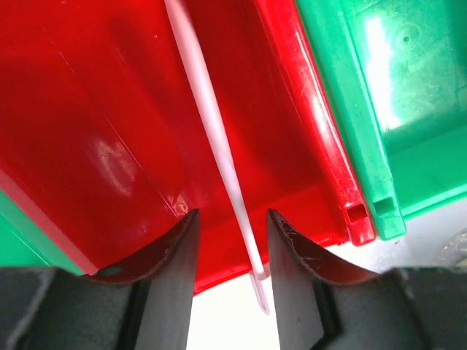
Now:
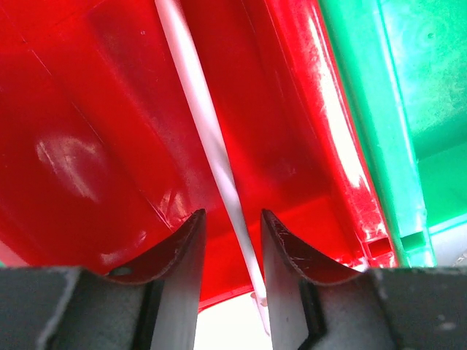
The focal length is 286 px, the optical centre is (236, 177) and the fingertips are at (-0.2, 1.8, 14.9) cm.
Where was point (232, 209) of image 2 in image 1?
[235, 199]
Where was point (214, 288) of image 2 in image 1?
[215, 268]
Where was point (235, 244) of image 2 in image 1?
[236, 229]
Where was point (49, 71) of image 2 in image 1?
[73, 70]
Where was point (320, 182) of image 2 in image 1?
[313, 172]
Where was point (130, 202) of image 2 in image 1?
[143, 192]
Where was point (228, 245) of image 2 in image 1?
[229, 230]
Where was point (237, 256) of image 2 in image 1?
[238, 239]
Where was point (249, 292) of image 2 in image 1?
[249, 270]
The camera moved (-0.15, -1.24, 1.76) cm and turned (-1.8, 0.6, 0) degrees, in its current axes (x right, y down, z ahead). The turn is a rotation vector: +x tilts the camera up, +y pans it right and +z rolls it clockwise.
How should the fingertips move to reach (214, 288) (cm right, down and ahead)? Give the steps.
In image 1: (215, 268)
Lens distortion: small
Without the rotation = (215, 268) rotated by (1.8, -0.6, 0) degrees = (212, 258)
Shift in y = 258 − 288 = -30 px
Pixels from centre = 258 − 177 = 81 px
Depth = (focal length × move down − pixels from centre × move ahead) ÷ shift = (286 × (-1.24) − 81 × 1.76) ÷ (-30) = (-354.64 − 142.56) ÷ (-30) = -497.2 ÷ (-30) = 16.6 cm
Right of the camera = (x − centre x) × depth ÷ focal length = (214 − 236) × 16.6 ÷ 286 = -1.3 cm
Down from the camera = (y − centre y) × depth ÷ focal length = (288 − 177) × 16.6 ÷ 286 = 6.4 cm
Offset = (right, down, depth) − fingertips = (-1.3, 6.4, 16.6) − (-0.2, 1.8, 14.9) = (-1.1, 4.6, 1.7) cm
Between the fingers? no
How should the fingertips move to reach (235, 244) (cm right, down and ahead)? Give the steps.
In image 1: (236, 229)
Lens distortion: small
Without the rotation = (236, 229) rotated by (1.8, -0.6, 0) degrees = (233, 220)
Shift in y = 220 − 244 = -24 px
Pixels from centre = 220 − 177 = 43 px
Depth = (focal length × move down − pixels from centre × move ahead) ÷ shift = (286 × (-1.24) − 43 × 1.76) ÷ (-24) = (-354.64 − 75.68) ÷ (-24) = -430.32 ÷ (-24) = 17.9 cm
Right of the camera = (x − centre x) × depth ÷ focal length = (235 − 236) × 17.9 ÷ 286 = -0.1 cm
Down from the camera = (y − centre y) × depth ÷ focal length = (244 − 177) × 17.9 ÷ 286 = 4.2 cm
Offset = (right, down, depth) − fingertips = (-0.1, 4.2, 17.9) − (-0.2, 1.8, 14.9) = (0.1, 2.4, 3.0) cm
Between the fingers? no
